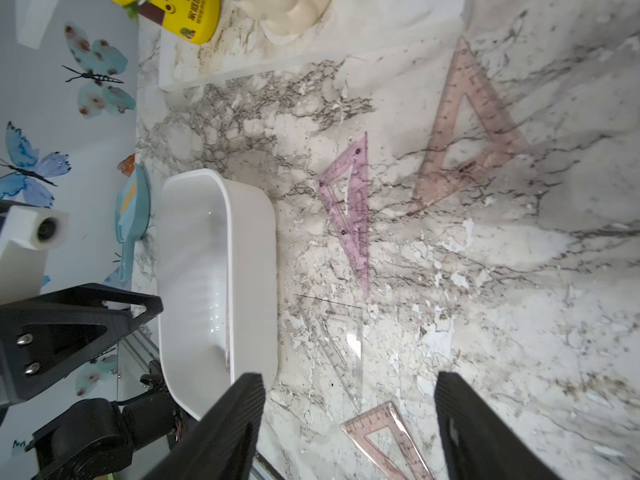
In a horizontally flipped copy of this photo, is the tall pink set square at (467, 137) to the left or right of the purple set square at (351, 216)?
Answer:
left
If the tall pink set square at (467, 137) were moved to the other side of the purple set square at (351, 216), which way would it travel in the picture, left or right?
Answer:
left
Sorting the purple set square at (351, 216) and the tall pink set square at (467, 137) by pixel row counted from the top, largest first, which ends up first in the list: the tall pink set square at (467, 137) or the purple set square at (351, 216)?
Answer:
the purple set square
